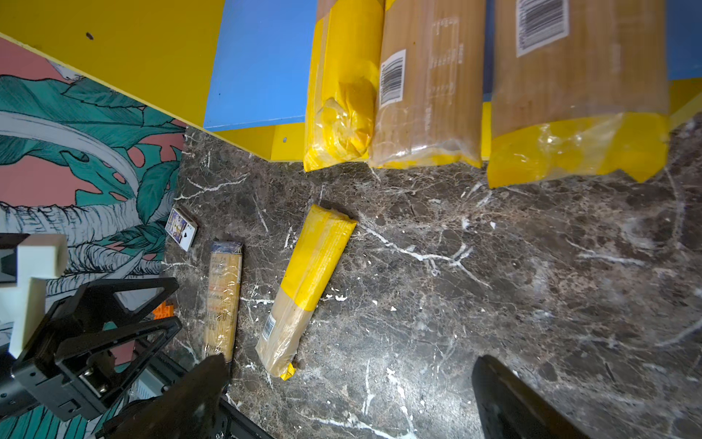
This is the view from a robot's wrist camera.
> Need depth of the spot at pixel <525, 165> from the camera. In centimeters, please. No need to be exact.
16 cm
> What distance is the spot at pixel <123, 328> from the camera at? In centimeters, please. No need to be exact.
21 cm
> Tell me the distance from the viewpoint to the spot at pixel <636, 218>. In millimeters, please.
247 mm
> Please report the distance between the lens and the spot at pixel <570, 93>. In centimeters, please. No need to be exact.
14 cm
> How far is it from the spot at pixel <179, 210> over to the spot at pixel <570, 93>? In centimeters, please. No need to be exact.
73 cm
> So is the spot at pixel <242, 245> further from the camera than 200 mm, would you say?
yes
